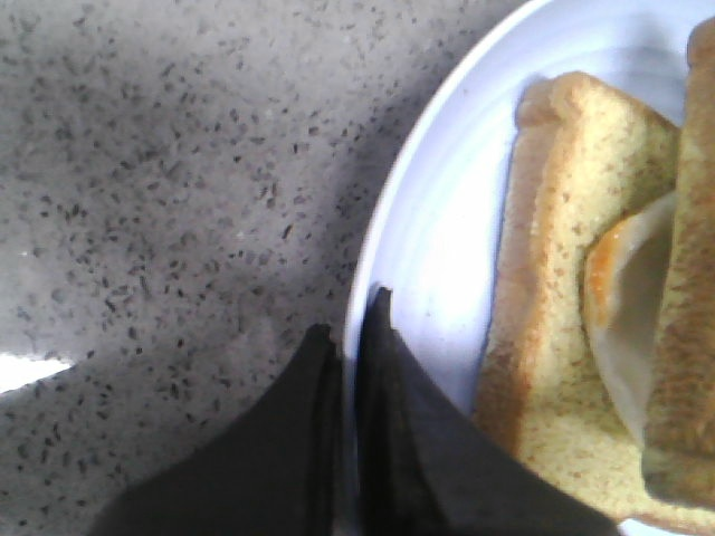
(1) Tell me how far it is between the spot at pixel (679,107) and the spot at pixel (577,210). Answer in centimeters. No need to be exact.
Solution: approx 8 centimeters
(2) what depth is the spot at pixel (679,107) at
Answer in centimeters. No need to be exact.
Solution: 18 centimeters or so.
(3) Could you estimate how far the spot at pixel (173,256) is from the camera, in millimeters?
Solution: Somewhere near 128 millimeters.
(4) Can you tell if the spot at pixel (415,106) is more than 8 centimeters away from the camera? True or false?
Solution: True
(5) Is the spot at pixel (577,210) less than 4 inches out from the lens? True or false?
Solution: False
